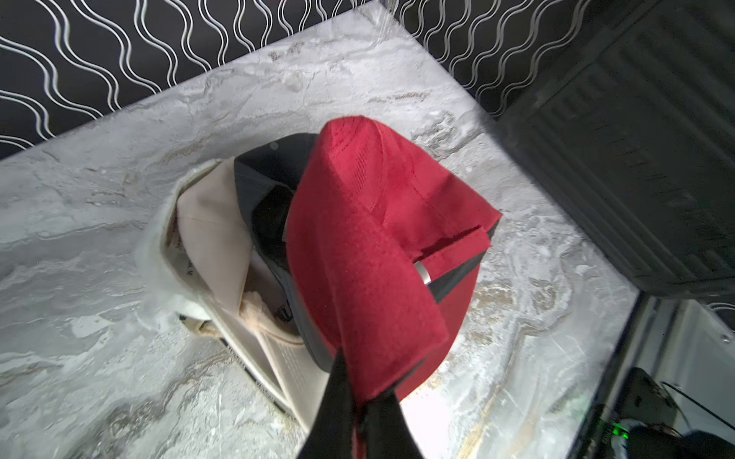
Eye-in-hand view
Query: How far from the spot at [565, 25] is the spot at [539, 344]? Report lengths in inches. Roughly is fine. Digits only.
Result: 17
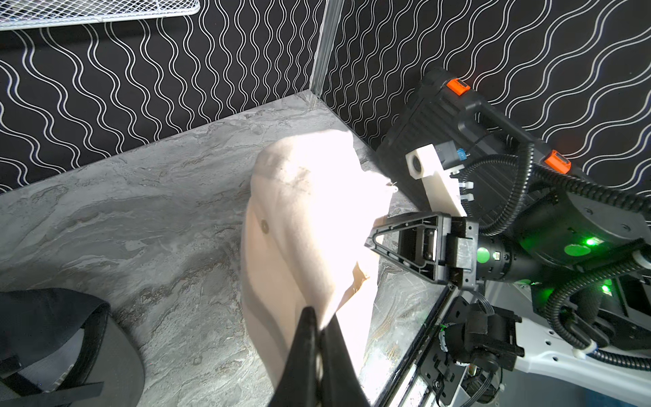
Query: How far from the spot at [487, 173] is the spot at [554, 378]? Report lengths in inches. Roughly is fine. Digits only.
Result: 13
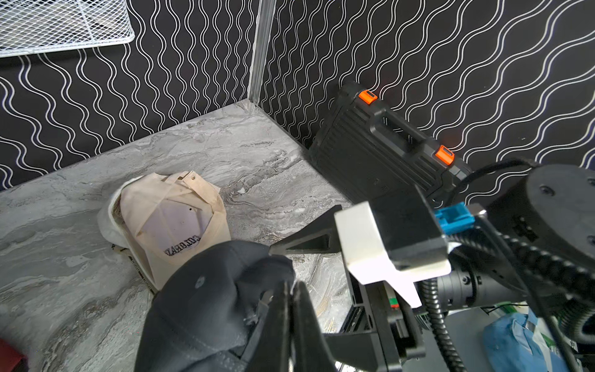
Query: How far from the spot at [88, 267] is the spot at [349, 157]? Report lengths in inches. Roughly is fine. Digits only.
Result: 25
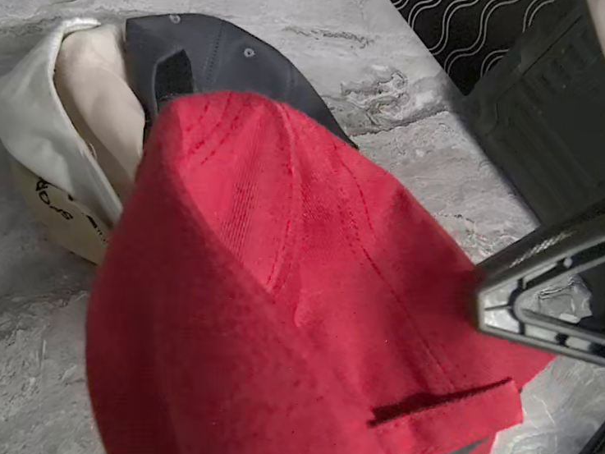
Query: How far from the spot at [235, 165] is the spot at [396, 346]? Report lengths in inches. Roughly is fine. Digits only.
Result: 3
